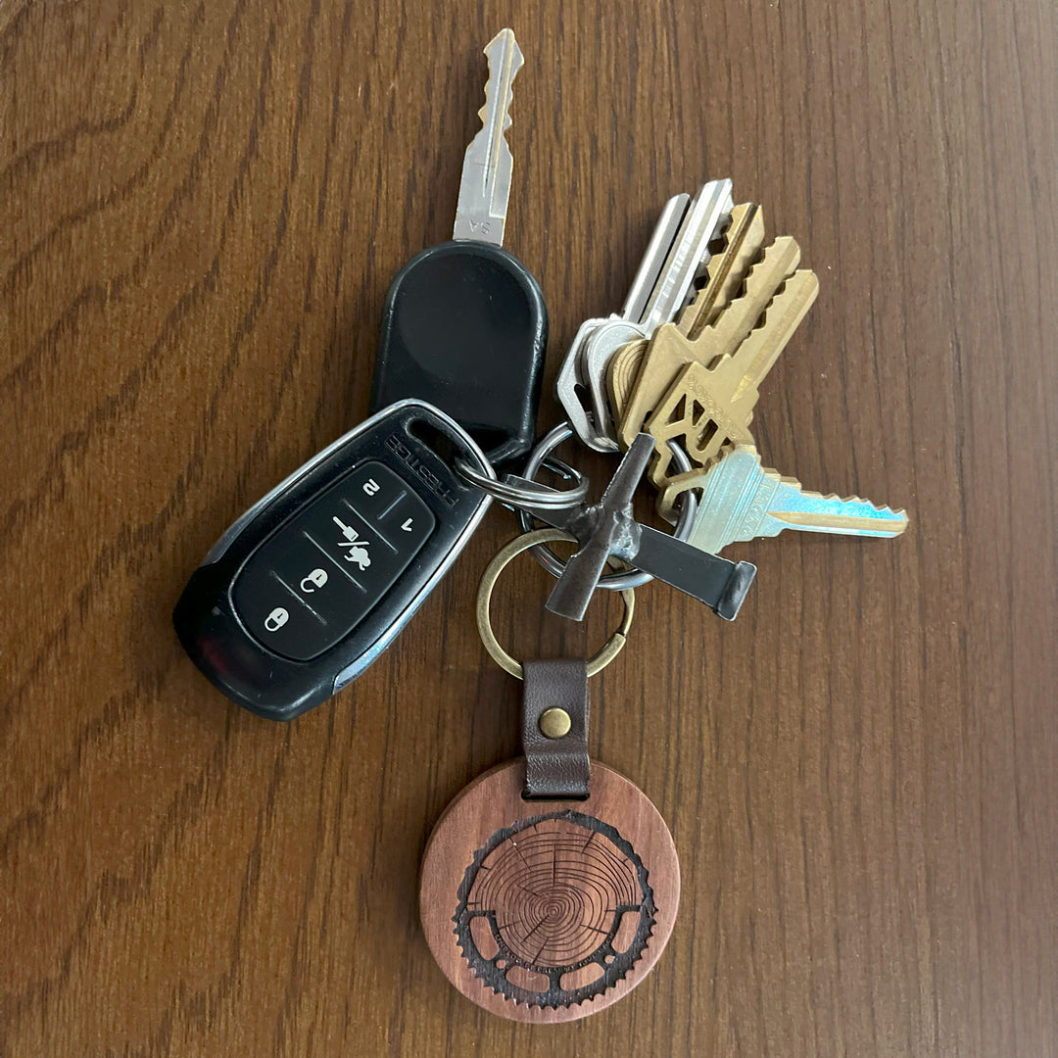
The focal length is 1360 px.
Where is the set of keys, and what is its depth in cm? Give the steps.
Location: (425, 497)
Opposite edges: (455, 985), (506, 29)
Span in the image = sqrt((506 - 455)**2 + (985 - 29)**2) = 957 px
Real span ~ 19.1 cm
Distance = focal length * real span / span in the image = 1360 * 19.1 / 957 = 27.1 cm
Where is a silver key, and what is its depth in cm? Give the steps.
Location: (643, 307)
Opposite edges: (570, 423), (721, 180)
Span in the image = sqrt((721 - 570)**2 + (423 - 180)**2) = 286 px
Real span ~ 5.8 cm
Distance = focal length * real span / span in the image = 1360 * 5.8 / 286 = 27.6 cm
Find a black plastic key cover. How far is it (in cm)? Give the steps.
Location: (466, 343)
Opposite edges: (433, 248), (506, 459)
Span in the image = sqrt((506 - 433)**2 + (459 - 248)**2) = 223 px
Real span ~ 4.4 cm
Distance = focal length * real span / span in the image = 1360 * 4.4 / 223 = 26.8 cm
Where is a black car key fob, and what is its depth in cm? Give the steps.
Location: (331, 562)
Opposite edges: (214, 683), (461, 428)
Span in the image = sqrt((461 - 214)**2 + (683 - 428)**2) = 355 px
Real span ~ 6.8 cm
Distance = focal length * real span / span in the image = 1360 * 6.8 / 355 = 26.1 cm
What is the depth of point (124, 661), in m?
0.271
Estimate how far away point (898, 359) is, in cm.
29.8
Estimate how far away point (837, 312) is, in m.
0.296
